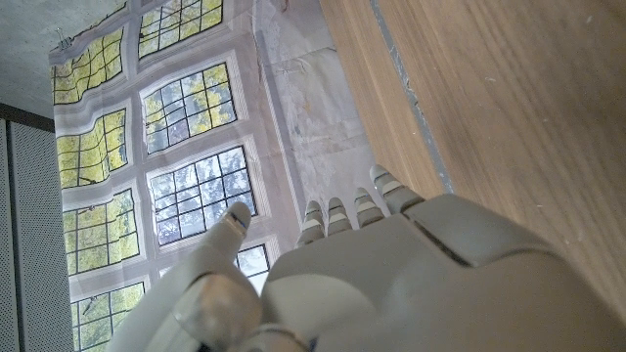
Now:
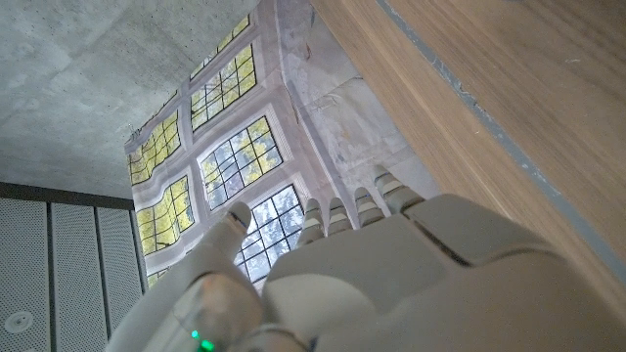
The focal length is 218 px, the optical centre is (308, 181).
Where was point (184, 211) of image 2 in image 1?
[117, 149]
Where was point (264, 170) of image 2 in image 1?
[214, 124]
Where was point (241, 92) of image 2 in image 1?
[202, 27]
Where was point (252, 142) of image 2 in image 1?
[206, 89]
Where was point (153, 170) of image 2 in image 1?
[84, 93]
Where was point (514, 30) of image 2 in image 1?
[455, 33]
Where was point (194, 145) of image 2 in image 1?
[138, 75]
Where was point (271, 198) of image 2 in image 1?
[217, 156]
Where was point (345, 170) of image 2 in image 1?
[299, 144]
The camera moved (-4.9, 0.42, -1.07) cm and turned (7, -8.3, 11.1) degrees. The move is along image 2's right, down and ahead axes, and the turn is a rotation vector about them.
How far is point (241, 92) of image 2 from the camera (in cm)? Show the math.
Match in image 1: (202, 27)
Lens distortion: small, but non-square pixels can throw off triangulation
Depth ≈ 72.4 cm
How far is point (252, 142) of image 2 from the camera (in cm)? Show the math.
Match in image 1: (206, 89)
Lens distortion: small, but non-square pixels can throw off triangulation
Depth ≈ 65.5 cm
